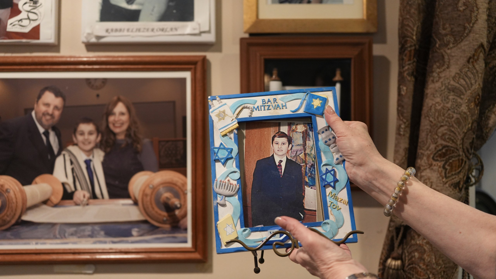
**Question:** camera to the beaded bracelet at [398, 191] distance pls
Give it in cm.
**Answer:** about 51.6 centimeters

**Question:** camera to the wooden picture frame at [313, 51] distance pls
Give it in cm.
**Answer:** about 75.6 centimeters

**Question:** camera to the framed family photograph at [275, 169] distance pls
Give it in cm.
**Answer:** about 53.7 centimeters

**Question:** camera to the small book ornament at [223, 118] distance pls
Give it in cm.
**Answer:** about 53.8 centimeters

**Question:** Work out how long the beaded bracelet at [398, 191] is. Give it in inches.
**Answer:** about 2.8 inches

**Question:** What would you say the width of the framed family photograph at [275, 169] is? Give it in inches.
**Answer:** about 7.0 inches

